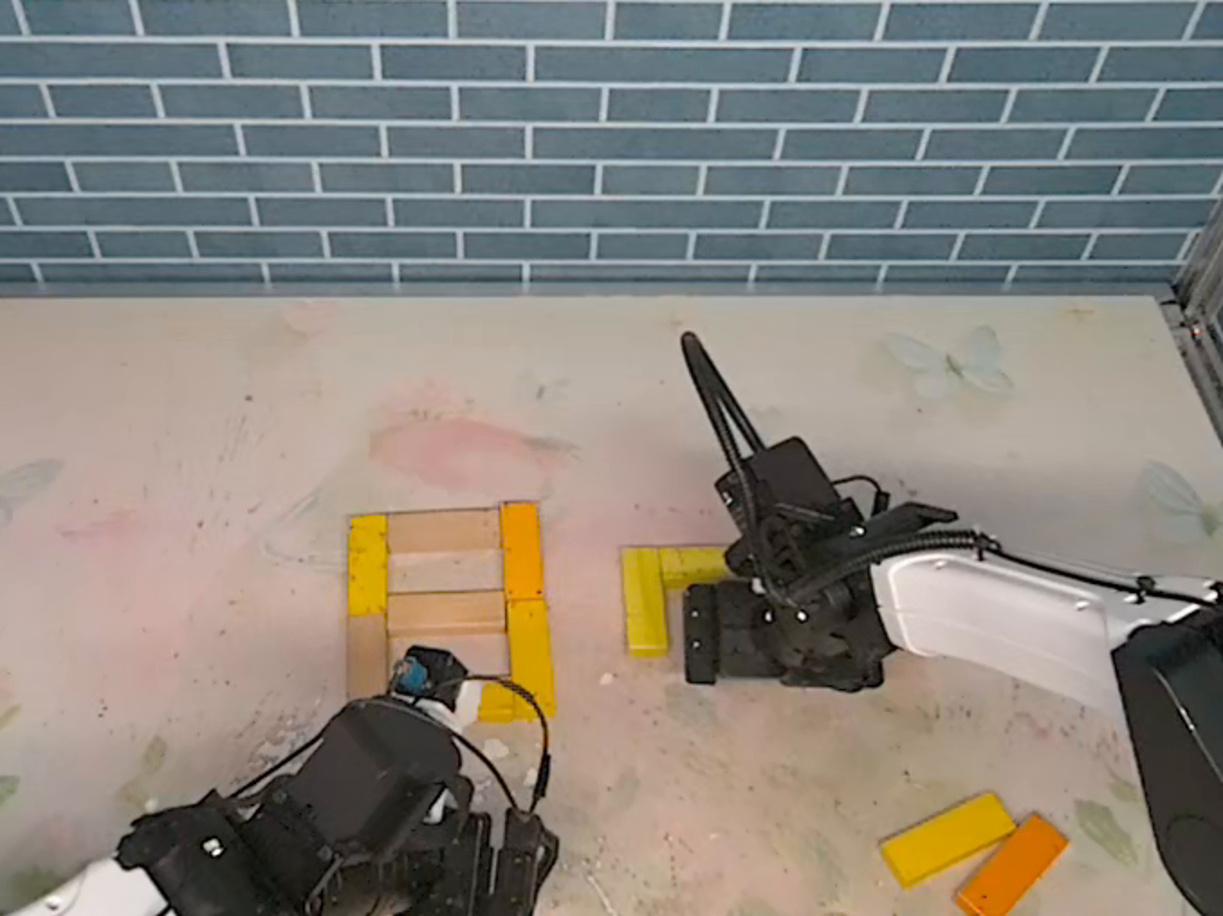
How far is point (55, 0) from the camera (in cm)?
104.0
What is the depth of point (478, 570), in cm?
104.3
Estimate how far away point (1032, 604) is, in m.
0.607
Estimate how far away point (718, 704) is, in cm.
97.1
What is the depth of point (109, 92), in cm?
109.8
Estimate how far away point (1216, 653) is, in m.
0.556
